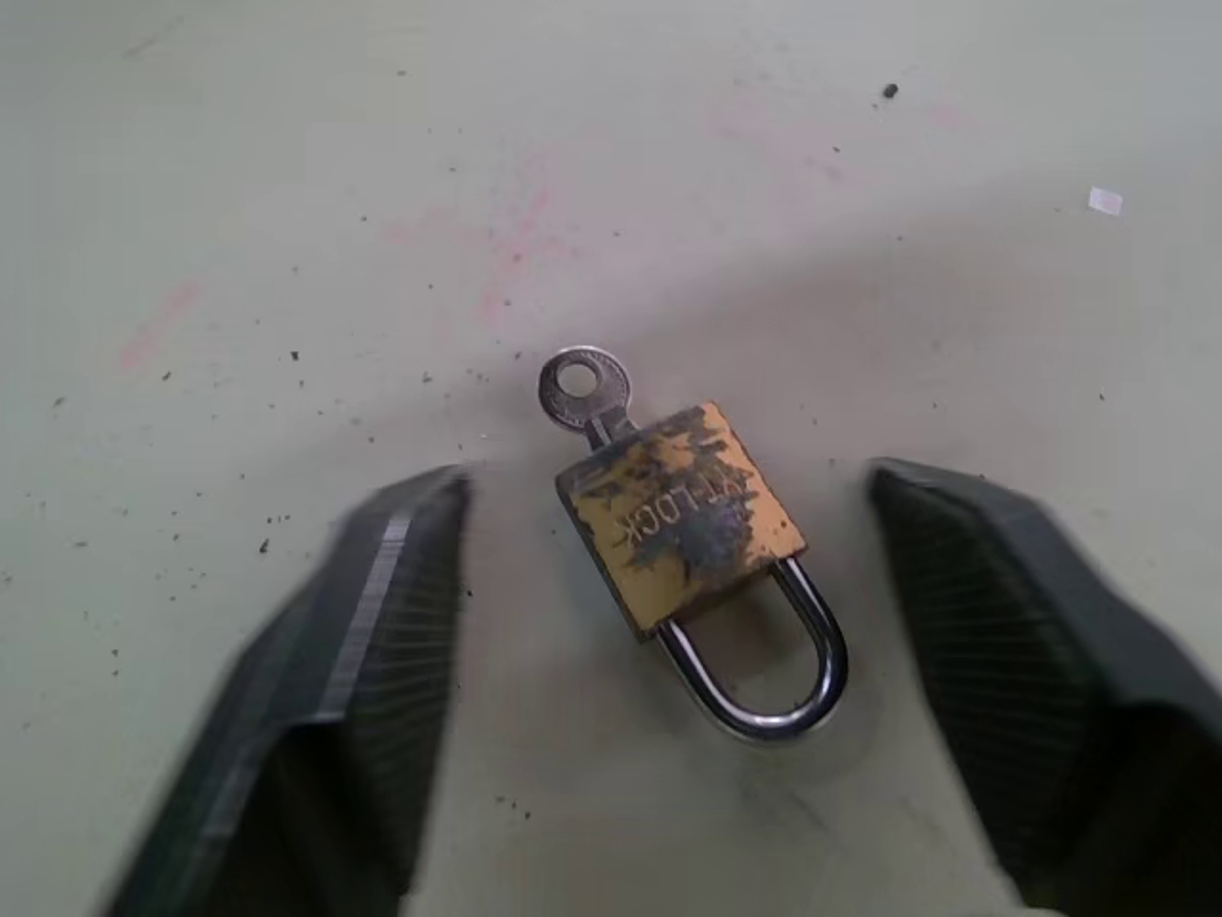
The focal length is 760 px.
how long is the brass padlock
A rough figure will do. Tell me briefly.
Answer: My estimate is 6 cm.
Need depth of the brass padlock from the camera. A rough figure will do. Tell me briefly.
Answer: That's 9 cm.
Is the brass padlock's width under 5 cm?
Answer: yes
